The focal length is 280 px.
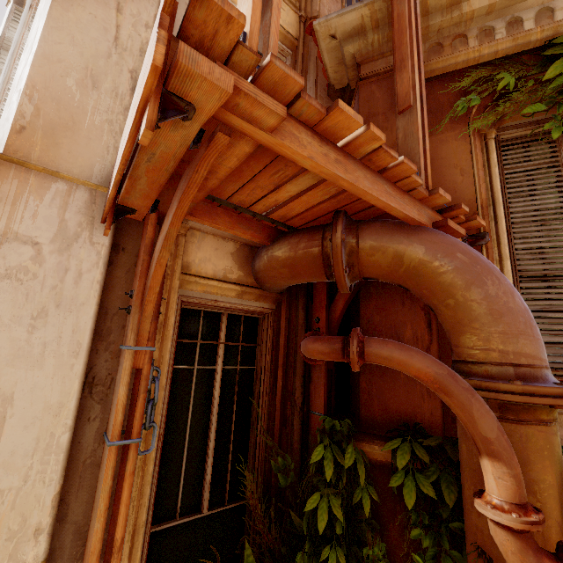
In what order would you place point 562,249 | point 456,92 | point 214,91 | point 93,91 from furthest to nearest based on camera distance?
point 456,92
point 562,249
point 93,91
point 214,91

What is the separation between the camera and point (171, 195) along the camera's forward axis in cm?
193

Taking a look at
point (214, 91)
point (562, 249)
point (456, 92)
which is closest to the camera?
point (214, 91)

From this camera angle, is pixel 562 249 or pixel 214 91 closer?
pixel 214 91

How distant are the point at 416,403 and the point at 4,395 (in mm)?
2930

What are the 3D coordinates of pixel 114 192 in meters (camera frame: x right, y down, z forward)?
(-0.95, -0.51, 1.61)

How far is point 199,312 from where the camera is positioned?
118 inches

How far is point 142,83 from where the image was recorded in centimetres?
100

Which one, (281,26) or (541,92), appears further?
(281,26)

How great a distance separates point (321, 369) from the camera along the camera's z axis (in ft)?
9.69

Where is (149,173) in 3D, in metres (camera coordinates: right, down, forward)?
(-0.72, -0.59, 1.55)

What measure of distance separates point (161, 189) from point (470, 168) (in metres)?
3.02

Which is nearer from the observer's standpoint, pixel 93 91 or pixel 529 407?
pixel 529 407

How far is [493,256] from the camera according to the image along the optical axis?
2750 millimetres

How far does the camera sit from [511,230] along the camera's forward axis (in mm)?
2885

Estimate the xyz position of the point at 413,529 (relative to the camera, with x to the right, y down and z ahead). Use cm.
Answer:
(94, 177, 202)

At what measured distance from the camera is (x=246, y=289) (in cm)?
308

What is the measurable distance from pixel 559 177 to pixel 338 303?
2.67 m

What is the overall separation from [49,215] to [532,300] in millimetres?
4114

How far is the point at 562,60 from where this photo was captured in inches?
107

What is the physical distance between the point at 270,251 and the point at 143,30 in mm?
2239

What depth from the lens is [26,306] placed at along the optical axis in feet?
5.78

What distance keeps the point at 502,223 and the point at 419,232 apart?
1417 millimetres
